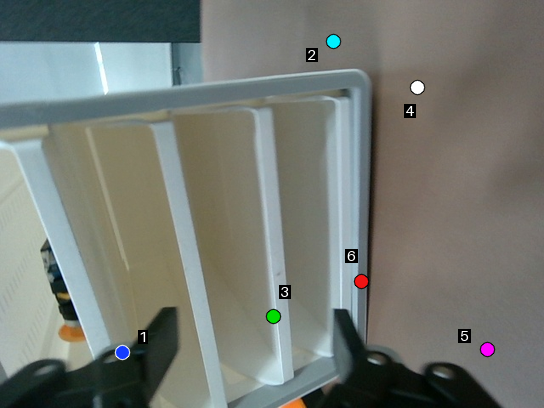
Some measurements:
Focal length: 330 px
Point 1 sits 11.4cm from the camera.
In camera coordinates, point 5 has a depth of 20.9cm.
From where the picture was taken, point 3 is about 28.2cm away.
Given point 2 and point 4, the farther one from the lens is point 2.
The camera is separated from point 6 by 29.9cm.
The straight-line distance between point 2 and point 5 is 25.7cm.
